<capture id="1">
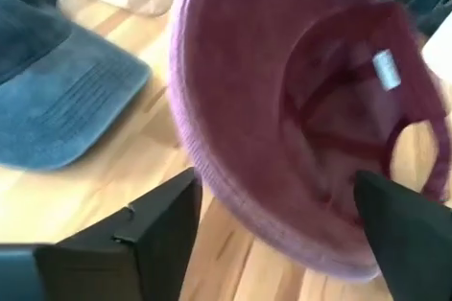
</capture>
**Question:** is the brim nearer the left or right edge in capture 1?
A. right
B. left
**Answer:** B. left

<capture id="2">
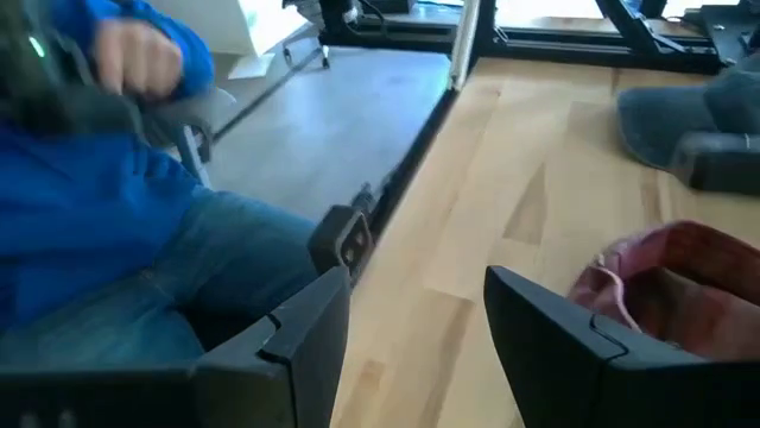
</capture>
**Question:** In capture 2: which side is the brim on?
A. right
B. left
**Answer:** A. right

